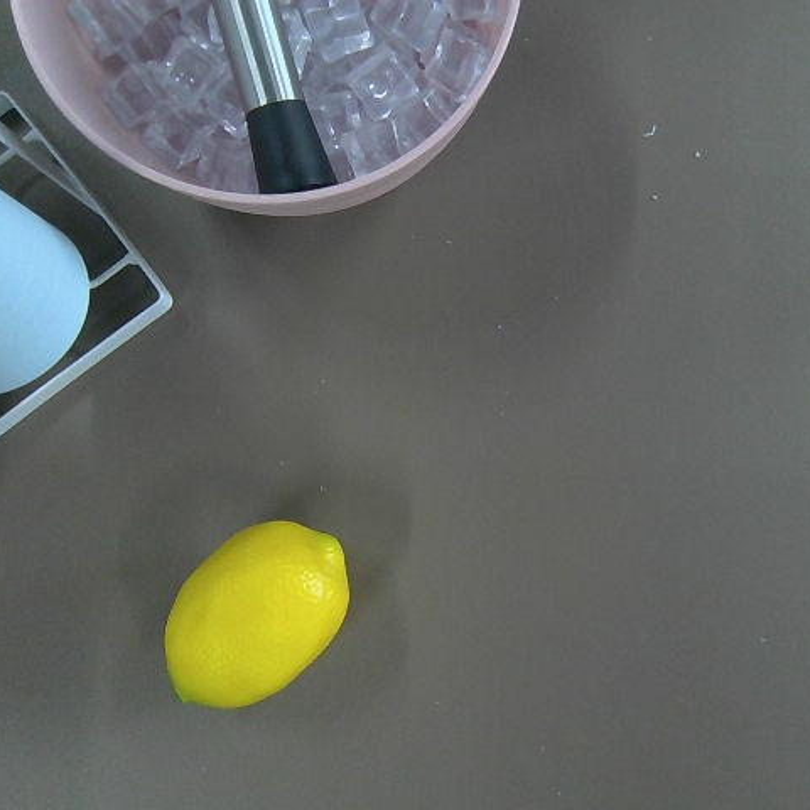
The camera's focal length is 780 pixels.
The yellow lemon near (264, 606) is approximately 6.2cm in width.
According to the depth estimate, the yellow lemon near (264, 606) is 32.1cm from the camera.
